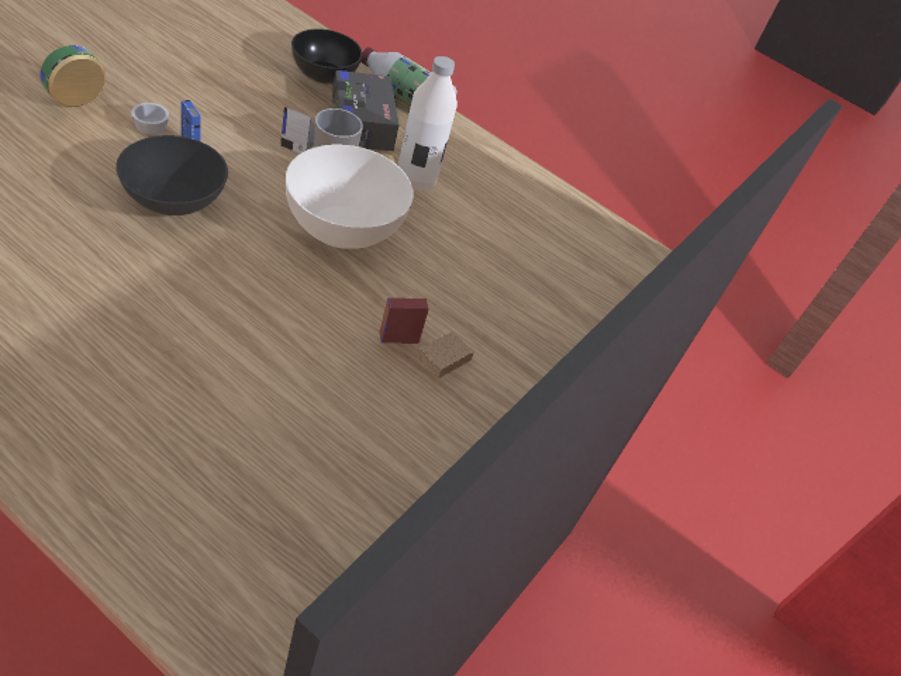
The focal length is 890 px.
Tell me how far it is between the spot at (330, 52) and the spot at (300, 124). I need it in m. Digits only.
0.273
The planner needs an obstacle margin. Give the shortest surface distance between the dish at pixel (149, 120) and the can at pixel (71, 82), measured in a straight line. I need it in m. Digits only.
0.059
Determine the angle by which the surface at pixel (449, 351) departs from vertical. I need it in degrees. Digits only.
90
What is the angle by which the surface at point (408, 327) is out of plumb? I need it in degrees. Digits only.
0
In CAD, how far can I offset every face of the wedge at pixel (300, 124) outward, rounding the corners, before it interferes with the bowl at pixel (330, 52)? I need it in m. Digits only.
0.114
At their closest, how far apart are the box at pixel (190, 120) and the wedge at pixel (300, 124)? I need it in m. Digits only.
0.123
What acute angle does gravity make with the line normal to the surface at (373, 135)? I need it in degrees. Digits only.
90
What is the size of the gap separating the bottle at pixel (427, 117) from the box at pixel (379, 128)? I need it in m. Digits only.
0.035
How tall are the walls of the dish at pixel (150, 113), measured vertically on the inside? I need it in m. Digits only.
0.021
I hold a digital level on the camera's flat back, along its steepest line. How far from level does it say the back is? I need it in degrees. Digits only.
44
